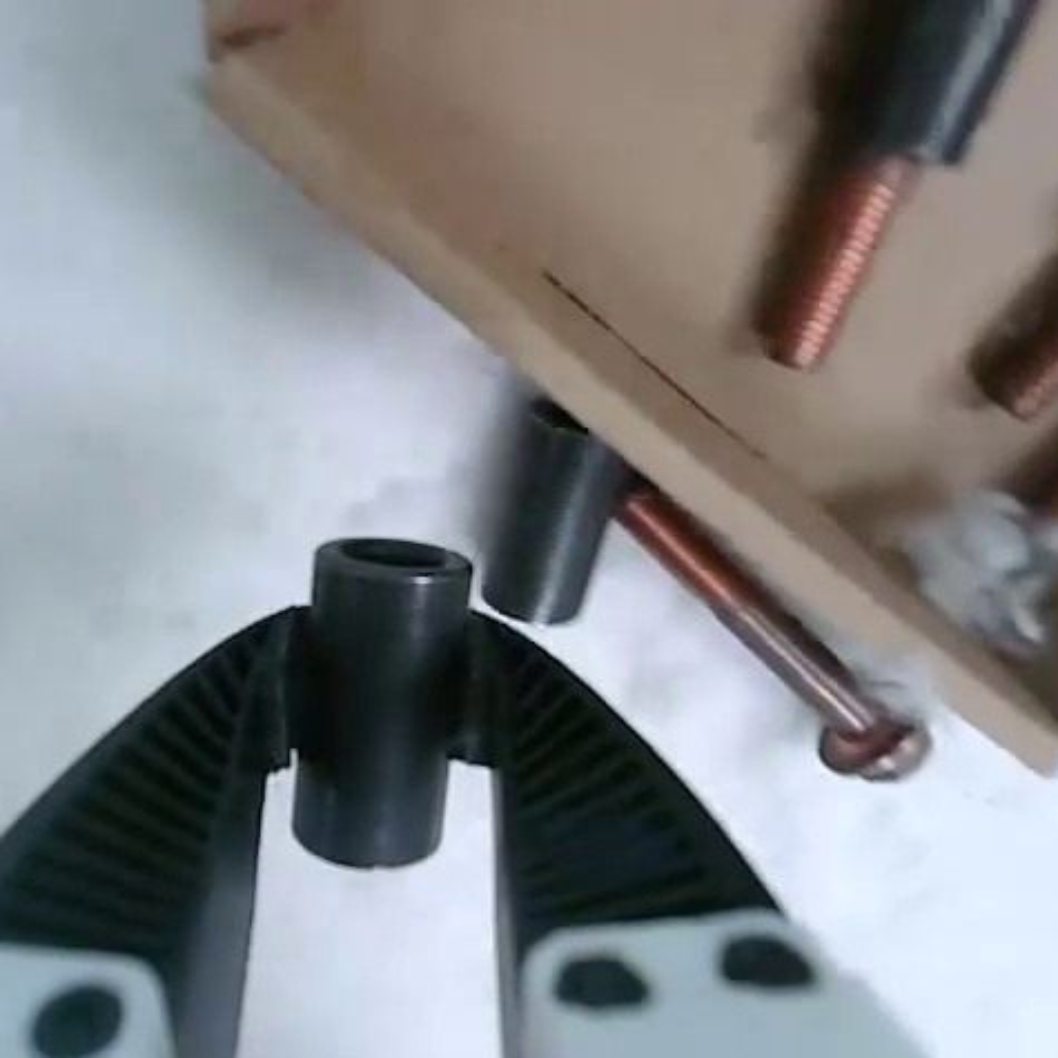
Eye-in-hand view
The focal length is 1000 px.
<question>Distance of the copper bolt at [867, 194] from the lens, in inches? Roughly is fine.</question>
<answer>about 6 inches</answer>
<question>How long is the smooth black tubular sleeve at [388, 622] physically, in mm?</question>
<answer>about 41 millimetres</answer>
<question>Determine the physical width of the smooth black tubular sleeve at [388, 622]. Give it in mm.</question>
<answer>about 19 millimetres</answer>
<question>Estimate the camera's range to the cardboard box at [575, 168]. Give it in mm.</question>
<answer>about 150 millimetres</answer>
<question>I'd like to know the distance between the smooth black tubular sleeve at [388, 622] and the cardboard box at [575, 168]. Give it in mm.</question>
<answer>about 77 millimetres</answer>
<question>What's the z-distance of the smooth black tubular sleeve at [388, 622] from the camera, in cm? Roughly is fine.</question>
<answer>about 12 centimetres</answer>
